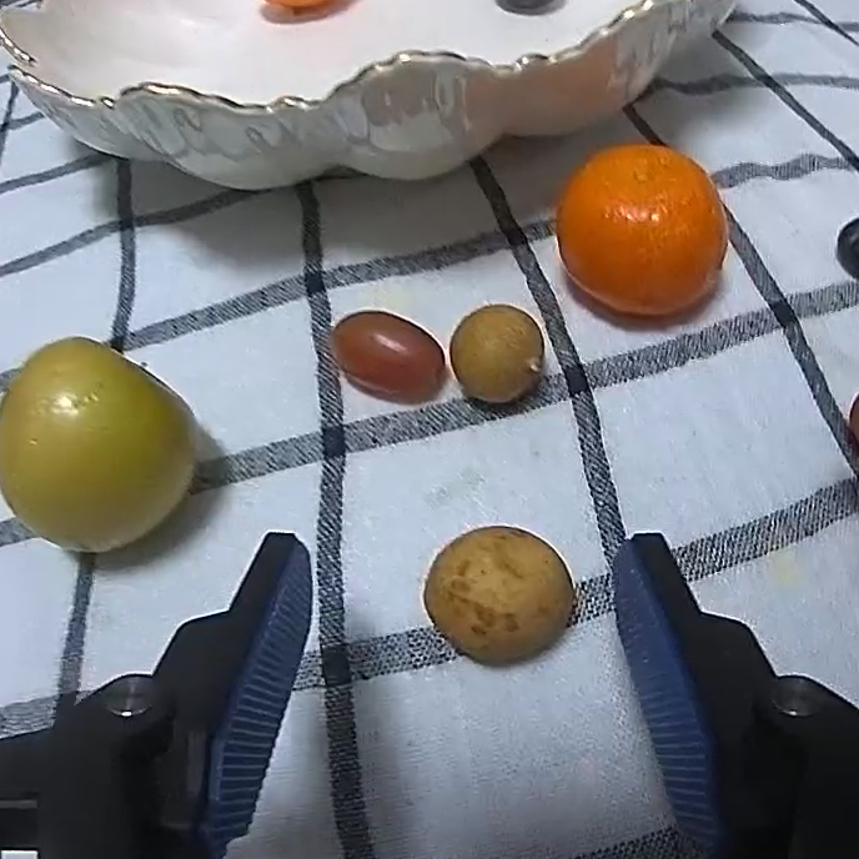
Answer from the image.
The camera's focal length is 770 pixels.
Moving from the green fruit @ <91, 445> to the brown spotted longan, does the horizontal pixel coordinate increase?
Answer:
yes
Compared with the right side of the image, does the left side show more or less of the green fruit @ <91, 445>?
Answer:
more
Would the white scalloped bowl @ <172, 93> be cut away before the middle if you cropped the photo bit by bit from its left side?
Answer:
yes
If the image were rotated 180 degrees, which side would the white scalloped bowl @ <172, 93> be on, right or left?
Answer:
right
